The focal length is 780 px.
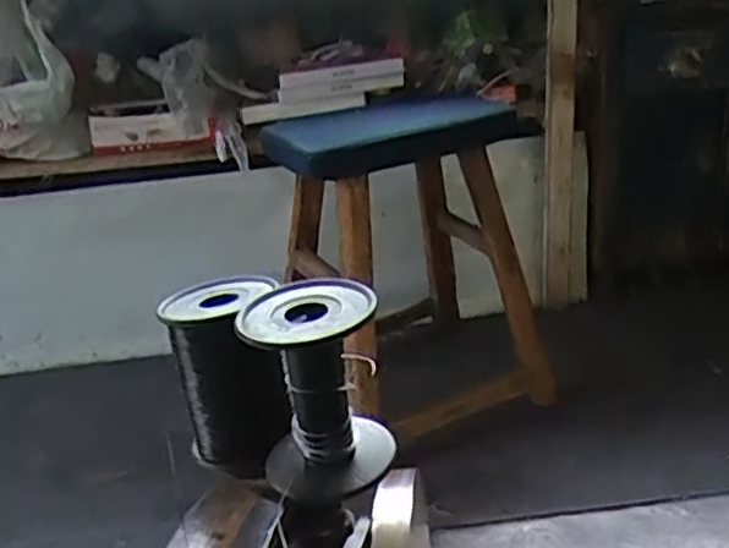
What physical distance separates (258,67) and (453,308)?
1.768 feet

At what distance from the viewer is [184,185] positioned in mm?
1307

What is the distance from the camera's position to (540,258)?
1.429 metres

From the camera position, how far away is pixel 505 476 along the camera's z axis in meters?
1.117

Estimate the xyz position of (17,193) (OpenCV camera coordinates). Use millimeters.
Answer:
(-575, -133, 1297)

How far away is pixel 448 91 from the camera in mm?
1252

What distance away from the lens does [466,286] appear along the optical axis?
1.414 metres

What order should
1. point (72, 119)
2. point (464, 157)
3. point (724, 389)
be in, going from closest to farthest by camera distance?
point (464, 157), point (72, 119), point (724, 389)

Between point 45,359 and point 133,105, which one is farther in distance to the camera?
point 45,359

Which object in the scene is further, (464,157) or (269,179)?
(269,179)

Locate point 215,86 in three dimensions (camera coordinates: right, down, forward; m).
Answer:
(-0.240, -0.303, 1.261)

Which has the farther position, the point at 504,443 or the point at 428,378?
the point at 428,378

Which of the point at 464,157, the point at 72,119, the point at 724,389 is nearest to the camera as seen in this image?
the point at 464,157

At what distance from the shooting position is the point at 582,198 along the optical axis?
4.330ft

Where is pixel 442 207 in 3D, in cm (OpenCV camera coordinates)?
(12.1, -10.4, 122.2)

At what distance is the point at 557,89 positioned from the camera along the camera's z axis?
1144 mm

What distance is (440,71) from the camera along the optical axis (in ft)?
4.215

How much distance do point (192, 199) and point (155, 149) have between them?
0.335 feet

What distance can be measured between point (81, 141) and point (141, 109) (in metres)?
0.109

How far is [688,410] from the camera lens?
1438mm

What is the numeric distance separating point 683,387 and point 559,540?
56.5 centimetres

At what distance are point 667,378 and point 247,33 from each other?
0.965 meters

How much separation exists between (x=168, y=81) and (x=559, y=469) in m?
0.826
